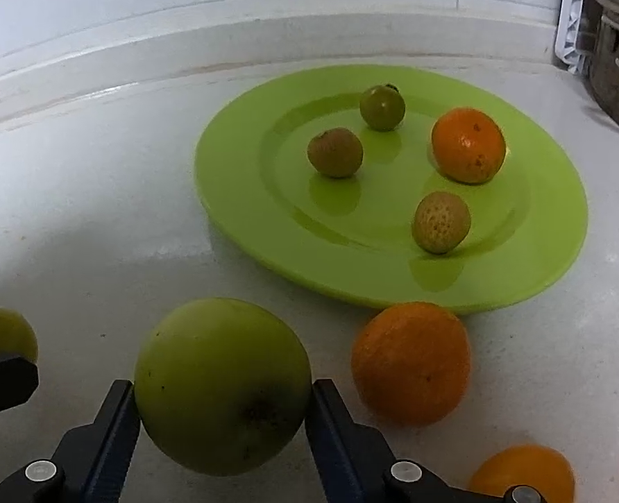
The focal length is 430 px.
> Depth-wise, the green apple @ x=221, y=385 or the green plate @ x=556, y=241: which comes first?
the green apple
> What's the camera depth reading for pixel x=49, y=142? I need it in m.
0.284 m
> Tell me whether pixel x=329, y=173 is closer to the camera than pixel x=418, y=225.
no
